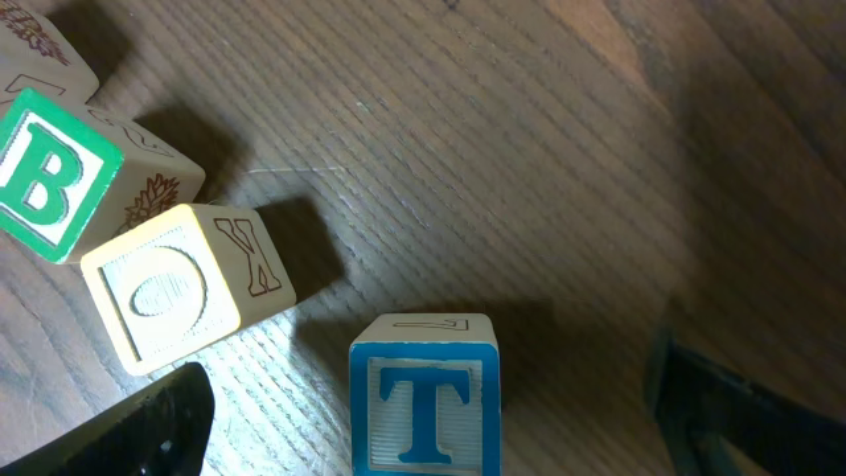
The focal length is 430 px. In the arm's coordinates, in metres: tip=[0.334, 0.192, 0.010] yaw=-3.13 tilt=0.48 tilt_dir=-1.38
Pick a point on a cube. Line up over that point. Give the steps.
Cube: pixel (424, 356)
Spot straight below the gripper: (417, 393)
Error right in the image: about 0.003 m
Error up in the image: about 0.011 m
Image right, in the arm's axes = (cos(yaw), sin(yaw)) = (cos(-3.13), sin(-3.13)) = (-1.000, -0.012)
Image up, in the arm's axes = (-sin(yaw), cos(yaw)) = (0.012, -1.000)
Move = error right * image right + error up * image up = 0.003 * (-1.000, -0.012) + 0.011 * (0.012, -1.000) = (-0.003, -0.011) m
New position = tip + move = (0.334, 0.192) + (-0.003, -0.011) = (0.331, 0.181) m
Length of the move = sqrt((-0.003)^2 + (-0.011)^2) = 0.011 m
Lined up to begin with (within 0.02 m)? 0.011 < 0.02, so yes
